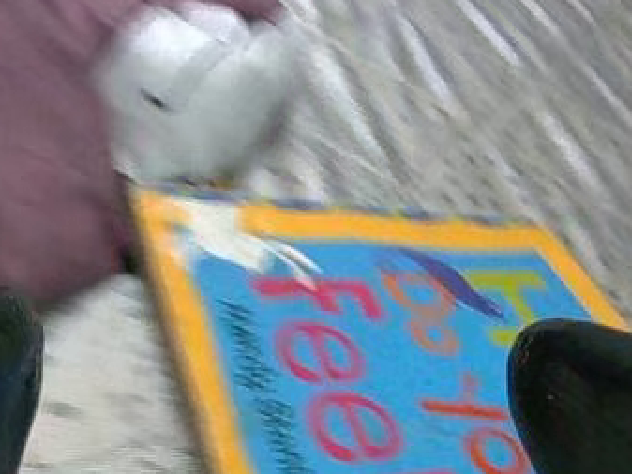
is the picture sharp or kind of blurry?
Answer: it's pretty blurry, especially toward the top where things look smeared by motion.
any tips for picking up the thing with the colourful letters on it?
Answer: grip it firmly by an edge and keep it level so it doesn't flop open or get bent.
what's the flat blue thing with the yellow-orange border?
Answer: it looks like a book with big colourful lettering on its cover.
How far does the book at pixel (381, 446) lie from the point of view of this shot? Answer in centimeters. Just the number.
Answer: 21.0
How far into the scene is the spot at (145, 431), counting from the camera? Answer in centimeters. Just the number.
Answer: 18.9
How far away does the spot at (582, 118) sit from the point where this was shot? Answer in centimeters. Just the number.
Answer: 48.3
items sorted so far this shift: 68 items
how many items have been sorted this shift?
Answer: 68 items have been sorted so far.
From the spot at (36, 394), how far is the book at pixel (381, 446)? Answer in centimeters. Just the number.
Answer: 12.9
